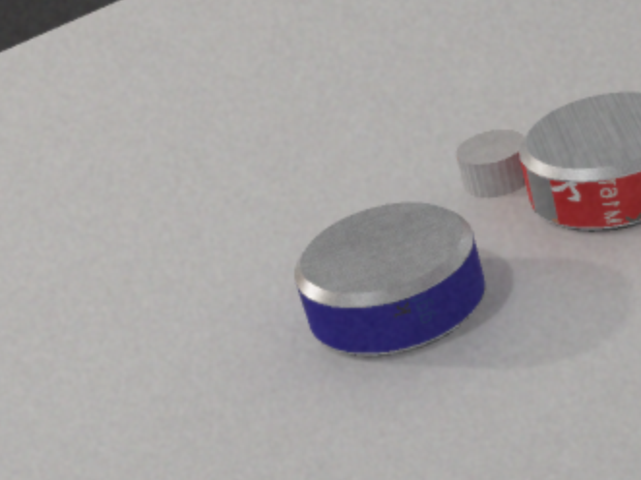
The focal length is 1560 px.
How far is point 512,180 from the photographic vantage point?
798mm

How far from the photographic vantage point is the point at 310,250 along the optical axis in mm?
731

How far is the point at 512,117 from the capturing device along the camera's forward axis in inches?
34.43

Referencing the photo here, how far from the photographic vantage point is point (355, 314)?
689 mm

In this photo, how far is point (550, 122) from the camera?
779mm

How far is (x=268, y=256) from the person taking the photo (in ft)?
2.66

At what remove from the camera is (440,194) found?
2.687 ft

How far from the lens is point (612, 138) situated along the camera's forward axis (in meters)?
0.75
